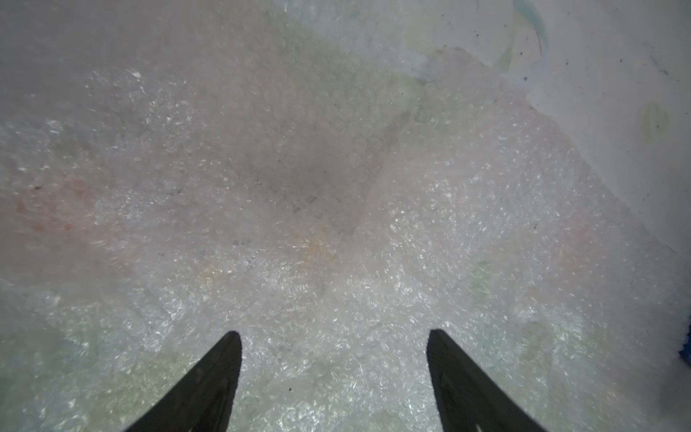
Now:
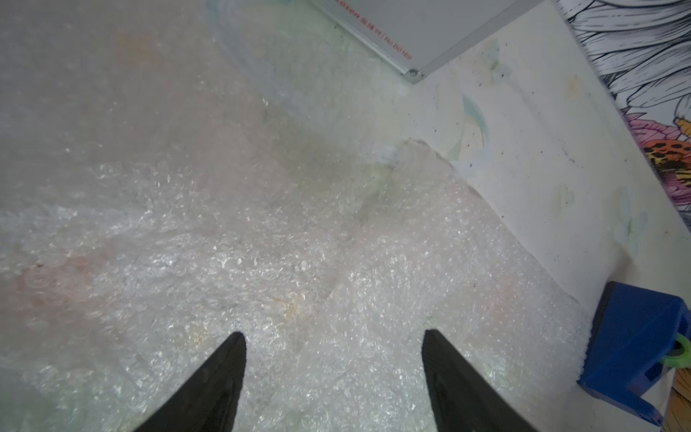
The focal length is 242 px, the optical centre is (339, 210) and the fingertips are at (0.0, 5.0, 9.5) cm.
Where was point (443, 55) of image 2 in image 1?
out of view
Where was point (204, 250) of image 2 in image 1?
[209, 175]
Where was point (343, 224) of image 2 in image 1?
[367, 147]
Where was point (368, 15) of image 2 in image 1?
out of view
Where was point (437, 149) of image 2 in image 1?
[480, 58]
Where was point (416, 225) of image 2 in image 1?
[460, 143]
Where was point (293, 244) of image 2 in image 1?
[309, 170]
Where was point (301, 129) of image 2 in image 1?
[310, 34]
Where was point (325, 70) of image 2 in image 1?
out of view
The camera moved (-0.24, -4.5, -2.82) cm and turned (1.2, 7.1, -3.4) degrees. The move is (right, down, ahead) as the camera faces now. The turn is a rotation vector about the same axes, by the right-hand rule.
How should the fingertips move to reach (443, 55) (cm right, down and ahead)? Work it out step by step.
Same point in image 1: out of view, so can't triangulate
Depth ≈ 19.0 cm
Right of the camera ≈ 8.3 cm
Down from the camera ≈ -11.4 cm
Offset = (right, down, depth) - fingertips = (8.3, -11.4, 19.0) - (0.0, 5.0, 9.5) = (8.3, -16.4, 9.5) cm
If I closed now, would that point be between the fingertips? no
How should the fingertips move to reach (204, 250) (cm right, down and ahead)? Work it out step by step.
Same point in image 1: (209, 175)
Lens distortion: small
Without the rotation = (209, 175) rotated by (-1.2, -7.1, 3.4) degrees = (170, 168)
Disparity in y = 168 - 250 = -82 px
Pixels from centre = 168 - 210 = -42 px
Depth = (focal length × move down - pixels from centre × move ahead) / disparity = (242 × (-4.5) - (-42) × (-2.82)) / (-82) = (-1089 - 118.44) / (-82) = -1207.44 / (-82) = 14.7 cm
Right of the camera ≈ -8.1 cm
Down from the camera ≈ 2.3 cm
Offset = (right, down, depth) - fingertips = (-8.1, 2.3, 14.7) - (0.0, 5.0, 9.5) = (-8.1, -2.7, 5.2) cm
If I closed now, would that point be between the fingertips? no
